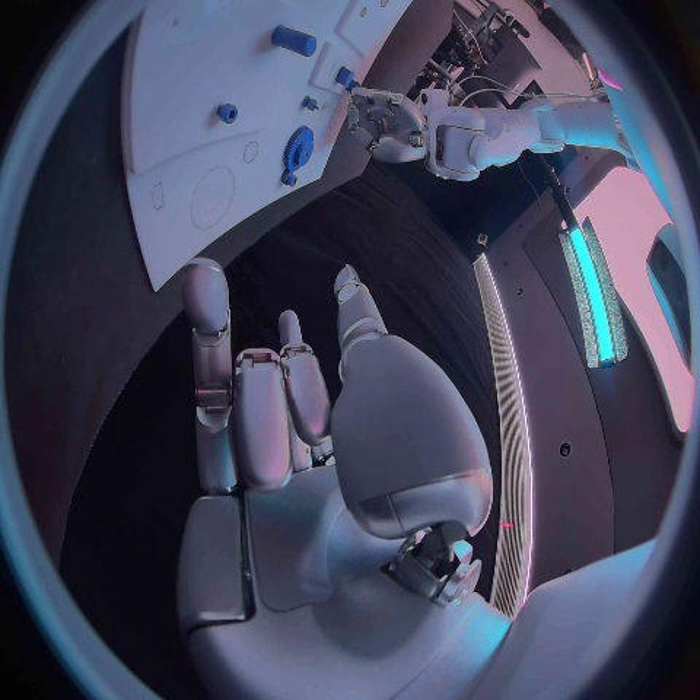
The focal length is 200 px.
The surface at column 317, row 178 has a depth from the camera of 0.4 m.
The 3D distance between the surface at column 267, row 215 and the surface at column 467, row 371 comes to 1.6 m.
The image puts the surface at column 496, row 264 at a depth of 2.4 m.
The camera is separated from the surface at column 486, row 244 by 2.6 m.
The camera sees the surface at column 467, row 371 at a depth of 1.4 m.
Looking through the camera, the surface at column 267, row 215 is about 0.3 m away.
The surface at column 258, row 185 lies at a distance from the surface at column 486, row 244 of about 3.7 m.
